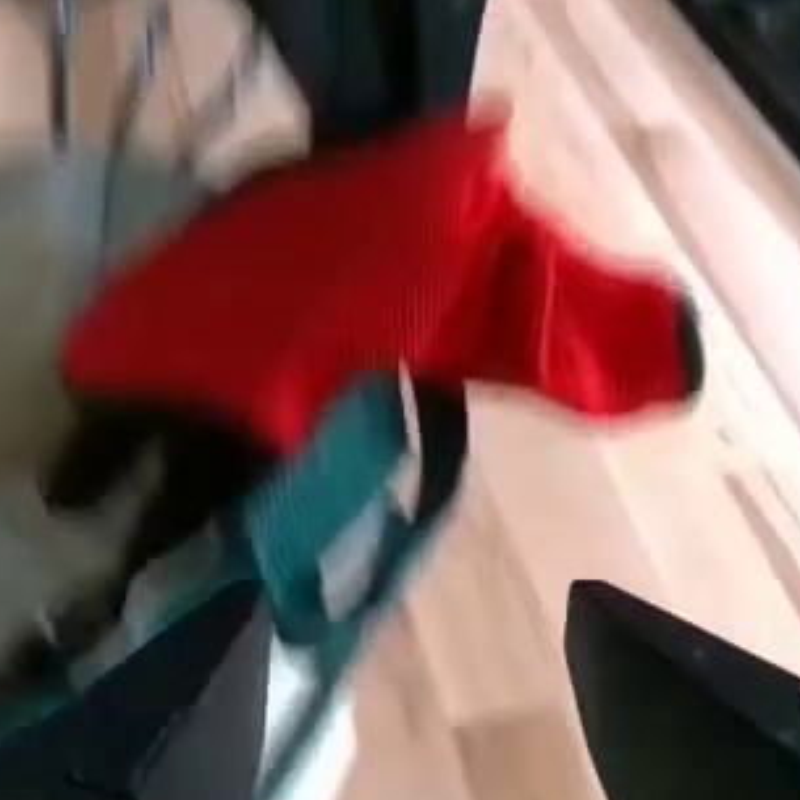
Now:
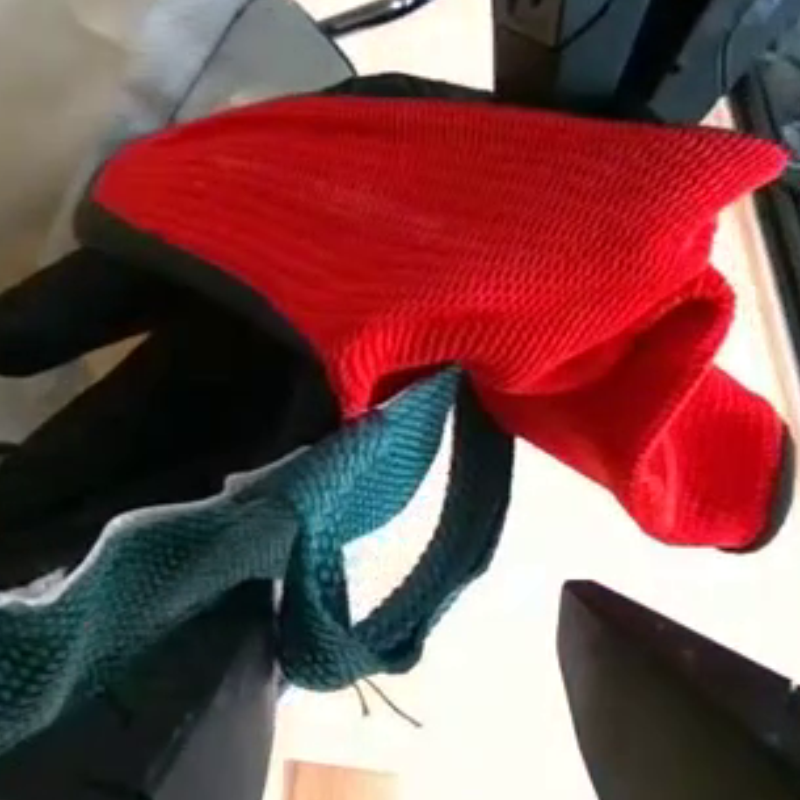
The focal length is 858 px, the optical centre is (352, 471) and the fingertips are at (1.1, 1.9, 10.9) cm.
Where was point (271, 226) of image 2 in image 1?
[188, 336]
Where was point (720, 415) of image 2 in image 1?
[613, 303]
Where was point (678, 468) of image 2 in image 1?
[584, 356]
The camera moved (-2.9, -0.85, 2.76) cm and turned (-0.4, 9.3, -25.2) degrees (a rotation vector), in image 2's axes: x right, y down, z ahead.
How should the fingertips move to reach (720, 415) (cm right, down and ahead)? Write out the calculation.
Match in image 1: (613, 303)
Lens distortion: small
With the camera's turn undone = (613, 303) rotated by (0.4, -9.3, 25.2) degrees = (517, 397)
Parallax in x = 517 - 720 = -203 px
Pixels from centre = 517 - 352 = 165 px
Depth = (focal length × move right - pixels from centre × move ahead) / parallax = (858 × (-2.9) - 165 × 2.76) / (-203) = (-2488.2 - 455.4) / (-203) = -2943.6 / (-203) = 14.5 cm
Right of the camera = (x - centre x) × depth / focal length = (720 - 352) × 14.5 / 858 = 6.2 cm
Down from the camera = (y - centre y) × depth / focal length = (415 - 471) × 14.5 / 858 = -0.9 cm
Offset = (right, down, depth) - fingertips = (6.2, -0.9, 14.5) - (1.1, 1.9, 10.9) = (5.1, -2.8, 3.6) cm
Between the fingers? no
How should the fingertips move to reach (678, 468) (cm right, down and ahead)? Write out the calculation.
Match in image 1: (584, 356)
Lens distortion: small
With the camera's turn undone = (584, 356) rotated by (0.4, -9.3, 25.2) degrees = (471, 431)
Parallax in x = 471 - 678 = -207 px
Pixels from centre = 471 - 352 = 119 px
Depth = (focal length × move right - pixels from centre × move ahead) / parallax = (858 × (-2.9) - 119 × 2.76) / (-207) = (-2488.2 - 328.44) / (-207) = -2816.64 / (-207) = 13.6 cm
Right of the camera = (x - centre x) × depth / focal length = (678 - 352) × 13.6 / 858 = 5.2 cm
Down from the camera = (y - centre y) × depth / focal length = (468 - 471) × 13.6 / 858 = 0.0 cm
Offset = (right, down, depth) - fingertips = (5.2, 0.0, 13.6) - (1.1, 1.9, 10.9) = (4.1, -1.9, 2.7) cm
Between the fingers? no
